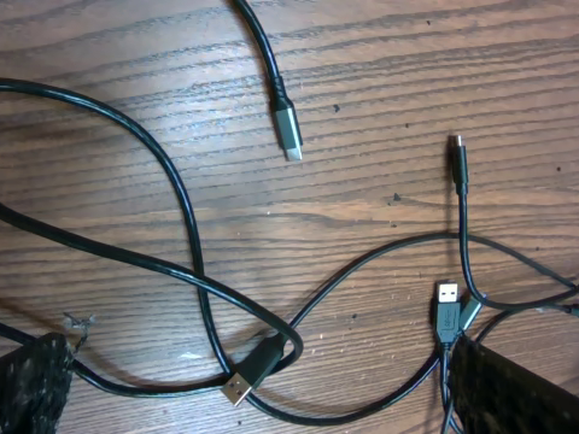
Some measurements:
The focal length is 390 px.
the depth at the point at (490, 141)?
25.8 cm

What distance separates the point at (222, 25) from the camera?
18.3 cm

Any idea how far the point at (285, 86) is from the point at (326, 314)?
13.5 cm

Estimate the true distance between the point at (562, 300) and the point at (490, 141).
15.8 cm

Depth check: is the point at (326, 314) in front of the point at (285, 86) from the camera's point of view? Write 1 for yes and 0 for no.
0

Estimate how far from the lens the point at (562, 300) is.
32.1 cm

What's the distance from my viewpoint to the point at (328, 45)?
20.4 cm

